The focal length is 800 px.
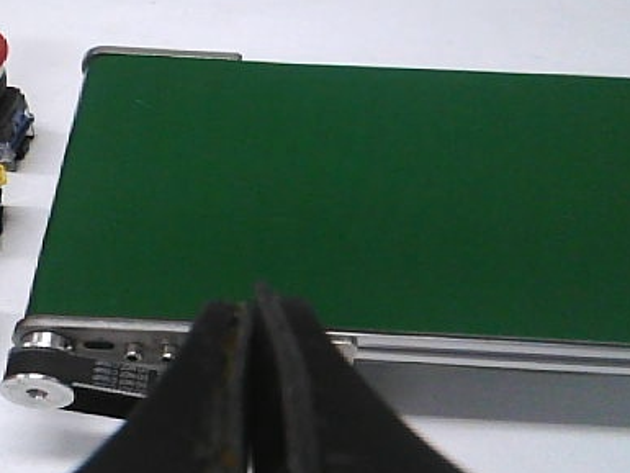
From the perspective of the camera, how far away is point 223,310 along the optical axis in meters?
0.111

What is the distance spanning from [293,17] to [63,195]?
242 mm

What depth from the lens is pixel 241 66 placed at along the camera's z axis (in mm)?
394

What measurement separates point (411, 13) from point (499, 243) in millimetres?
240

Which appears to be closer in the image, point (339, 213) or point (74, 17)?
point (339, 213)

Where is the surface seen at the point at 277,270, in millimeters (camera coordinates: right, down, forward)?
(-15, 14, 327)

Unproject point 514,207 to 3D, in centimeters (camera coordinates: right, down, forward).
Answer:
(8.6, -1.3, 35.9)

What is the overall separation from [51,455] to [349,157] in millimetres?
183

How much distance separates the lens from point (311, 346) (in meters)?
0.102

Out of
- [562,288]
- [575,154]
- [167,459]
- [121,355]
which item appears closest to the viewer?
[167,459]

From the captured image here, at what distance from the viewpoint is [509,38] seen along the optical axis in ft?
1.730

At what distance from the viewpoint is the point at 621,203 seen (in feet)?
1.200

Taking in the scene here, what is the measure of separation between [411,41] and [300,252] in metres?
0.237

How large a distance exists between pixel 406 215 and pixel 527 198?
5.5 centimetres

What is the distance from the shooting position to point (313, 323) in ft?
0.358

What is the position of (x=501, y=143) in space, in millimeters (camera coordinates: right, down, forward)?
(86, -44, 380)

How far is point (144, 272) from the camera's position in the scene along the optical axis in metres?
0.321

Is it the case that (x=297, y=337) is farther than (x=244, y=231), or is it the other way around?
(x=244, y=231)

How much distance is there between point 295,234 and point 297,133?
58mm

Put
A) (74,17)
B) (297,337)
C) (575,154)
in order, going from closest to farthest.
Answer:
1. (297,337)
2. (575,154)
3. (74,17)

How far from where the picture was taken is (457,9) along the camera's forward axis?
1.773ft

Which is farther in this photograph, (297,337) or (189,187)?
(189,187)

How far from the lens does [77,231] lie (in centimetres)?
32.8
